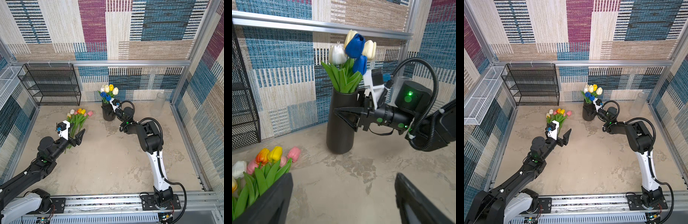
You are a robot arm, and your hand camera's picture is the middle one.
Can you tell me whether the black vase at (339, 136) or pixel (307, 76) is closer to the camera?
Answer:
Closer: the black vase at (339, 136)
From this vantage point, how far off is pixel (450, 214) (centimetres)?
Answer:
It's roughly 30.9 centimetres from the lens.
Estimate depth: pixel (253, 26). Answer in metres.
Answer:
I'd estimate 0.358 metres.
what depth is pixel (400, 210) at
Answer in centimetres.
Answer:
It's about 9.4 centimetres away.
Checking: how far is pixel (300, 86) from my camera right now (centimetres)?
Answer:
Depth: 52.1 centimetres.
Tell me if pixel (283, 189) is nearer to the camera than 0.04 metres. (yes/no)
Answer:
no
